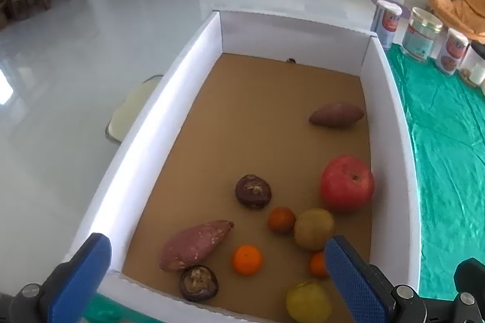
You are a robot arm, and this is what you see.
physical length of the brown sweet potato @ x=192, y=244 ... 8.1 cm.
true width of the brown sweet potato @ x=192, y=244 ... 3.8 cm.
measured depth of the brown sweet potato @ x=192, y=244 ... 26.7 cm.
